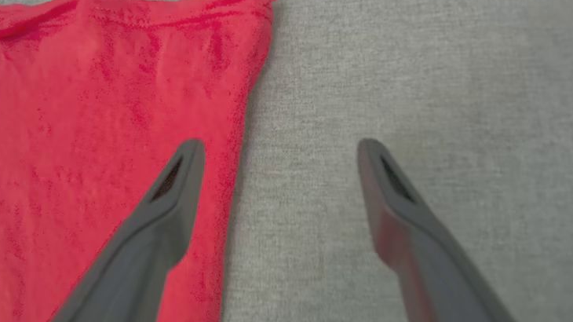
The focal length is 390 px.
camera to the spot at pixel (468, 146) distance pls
The range from the camera to the spot at pixel (468, 146) is 16.2 cm.
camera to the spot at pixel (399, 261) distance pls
The range from the camera to the spot at pixel (399, 261) is 8.4 cm.
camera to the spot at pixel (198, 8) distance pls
The range from the camera to the spot at pixel (198, 8) is 18.6 cm.
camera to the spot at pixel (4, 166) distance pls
The range from the camera to the spot at pixel (4, 166) is 19.2 cm.
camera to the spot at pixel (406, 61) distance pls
The range from the camera to the spot at pixel (406, 61) is 17.2 cm.
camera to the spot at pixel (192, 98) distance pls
The range from the camera to the spot at pixel (192, 98) is 18.1 cm.
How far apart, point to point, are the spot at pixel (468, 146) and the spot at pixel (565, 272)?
The estimated distance from the spot at pixel (565, 272) to the spot at pixel (468, 146) is 5.9 cm.
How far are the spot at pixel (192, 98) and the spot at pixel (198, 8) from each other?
Between the spot at pixel (192, 98) and the spot at pixel (198, 8), the distance is 4.7 cm.
